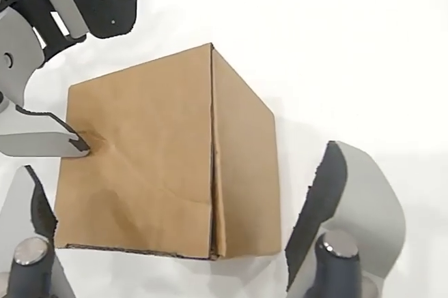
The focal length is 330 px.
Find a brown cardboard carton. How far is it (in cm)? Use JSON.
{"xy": [180, 171], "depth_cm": 13.2}
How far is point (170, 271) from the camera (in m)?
0.208
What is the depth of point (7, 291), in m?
0.071
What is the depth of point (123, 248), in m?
0.136
